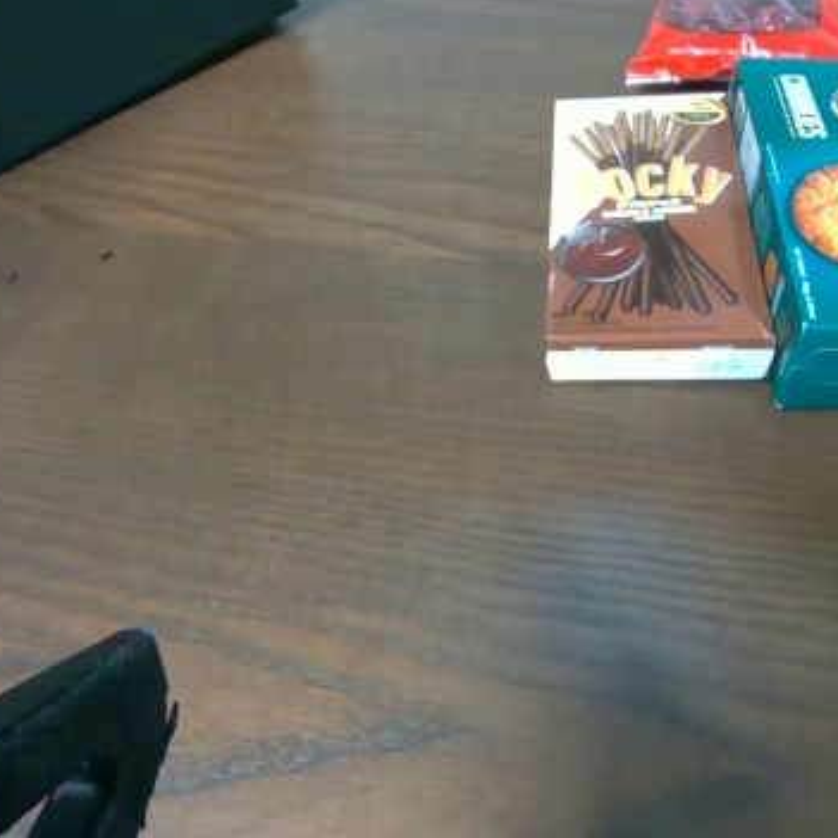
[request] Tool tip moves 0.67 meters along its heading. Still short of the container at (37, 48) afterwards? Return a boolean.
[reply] false
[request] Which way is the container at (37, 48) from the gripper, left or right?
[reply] It's left for the container at (37, 48).
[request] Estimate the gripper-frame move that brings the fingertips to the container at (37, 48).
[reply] The gripper should go 0.222 meters left, 0.074 meters up and 0.304 meters forward.
